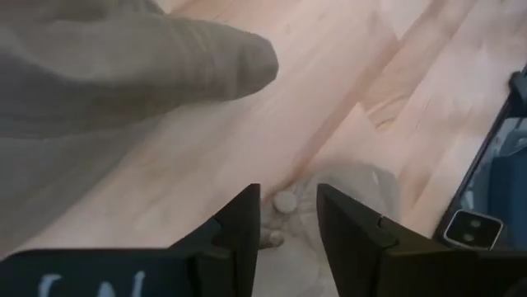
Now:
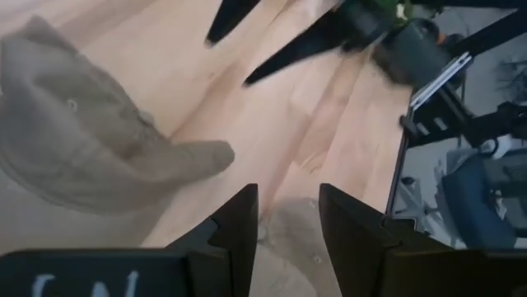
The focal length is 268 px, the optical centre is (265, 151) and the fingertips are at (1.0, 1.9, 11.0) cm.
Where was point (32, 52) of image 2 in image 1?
out of view
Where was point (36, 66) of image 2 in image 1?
out of view
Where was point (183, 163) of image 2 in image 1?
[169, 59]
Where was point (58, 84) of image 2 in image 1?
out of view
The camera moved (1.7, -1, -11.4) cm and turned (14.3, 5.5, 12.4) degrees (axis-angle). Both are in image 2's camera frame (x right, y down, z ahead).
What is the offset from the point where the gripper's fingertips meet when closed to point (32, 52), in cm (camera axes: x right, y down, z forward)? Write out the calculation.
In image 1: out of view, so can't triangulate
Depth by eye: about 17.3 cm
Right of the camera: about -15.3 cm
Down from the camera: about -6.5 cm
From the fingertips = (right, down, depth) - fingertips = (-15.3, -6.5, 17.3) - (1.0, 1.9, 11.0) = (-16.3, -8.4, 6.3) cm
Between the fingers? no
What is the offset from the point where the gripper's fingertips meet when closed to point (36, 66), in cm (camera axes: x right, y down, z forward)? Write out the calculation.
In image 1: out of view, so can't triangulate
Depth by eye: about 16.9 cm
Right of the camera: about -14.7 cm
Down from the camera: about -5.4 cm
From the fingertips = (right, down, depth) - fingertips = (-14.7, -5.4, 16.9) - (1.0, 1.9, 11.0) = (-15.7, -7.3, 5.9) cm
Between the fingers? no
